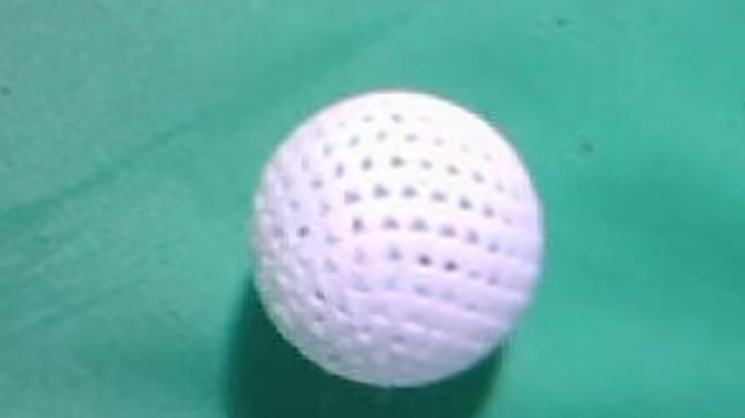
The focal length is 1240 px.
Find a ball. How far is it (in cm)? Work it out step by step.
Pixel: (396, 241)
Edges: (397, 92), (397, 386)
Apparent size = 386 - 92 = 294 px
Physical size: about 3.9 cm
Depth = focal length * physical size / apparent size = 1240 * 3.9 / 294 = 16.4 cm
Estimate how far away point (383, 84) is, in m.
0.20
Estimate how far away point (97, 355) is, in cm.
19.5
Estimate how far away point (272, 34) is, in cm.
19.5
